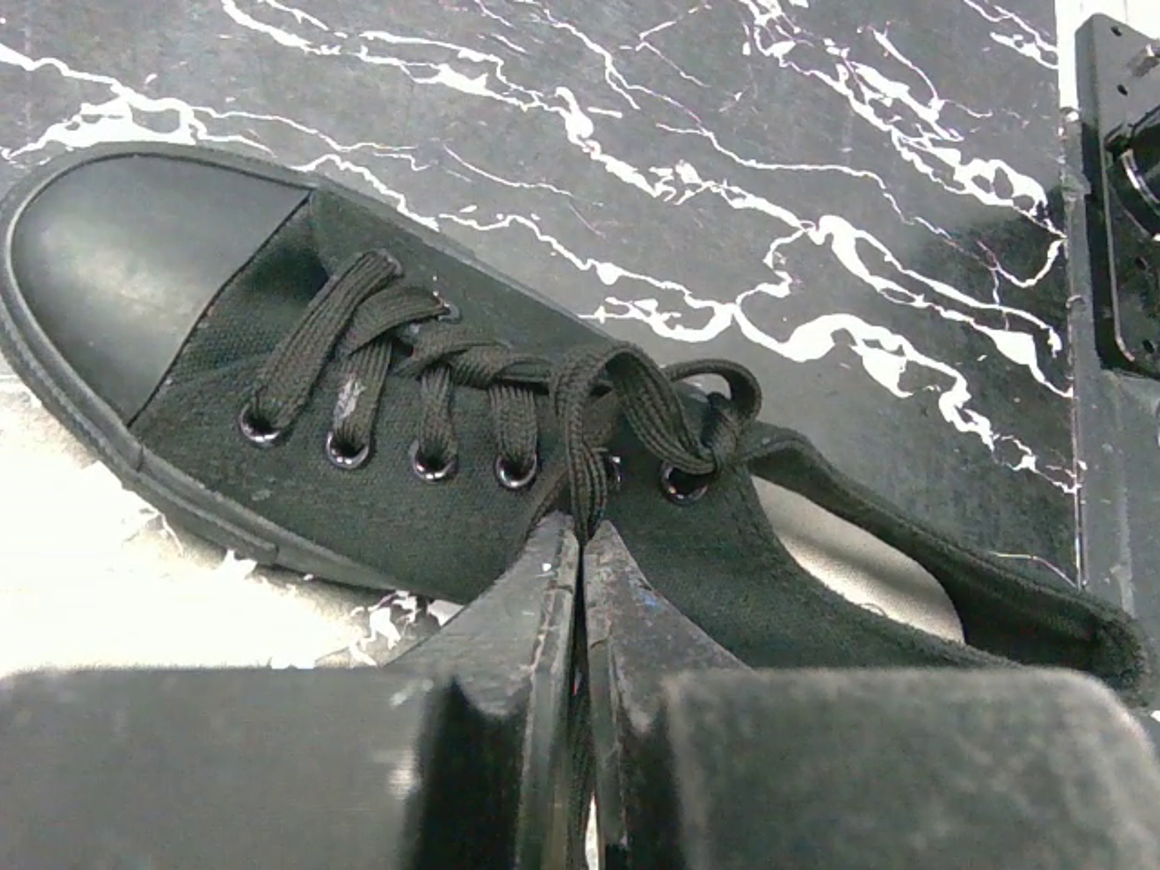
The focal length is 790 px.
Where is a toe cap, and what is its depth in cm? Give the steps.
Pixel: (138, 231)
Edge pixels: (53, 343), (198, 158)
Span in pixels = sqrt((198 - 53)^2 + (343 - 158)^2) = 235 px
Real span ≈ 4.9 cm
Distance from the camera = focal length * real span / span in pixels = 790 * 4.9 / 235 = 16.5 cm
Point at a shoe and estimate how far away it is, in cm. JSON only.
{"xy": [330, 390], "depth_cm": 15.2}
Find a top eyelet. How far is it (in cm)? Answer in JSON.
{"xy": [261, 434], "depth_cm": 15.0}
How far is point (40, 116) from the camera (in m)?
0.203
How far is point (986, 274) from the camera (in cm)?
29.1
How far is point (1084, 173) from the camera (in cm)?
33.5
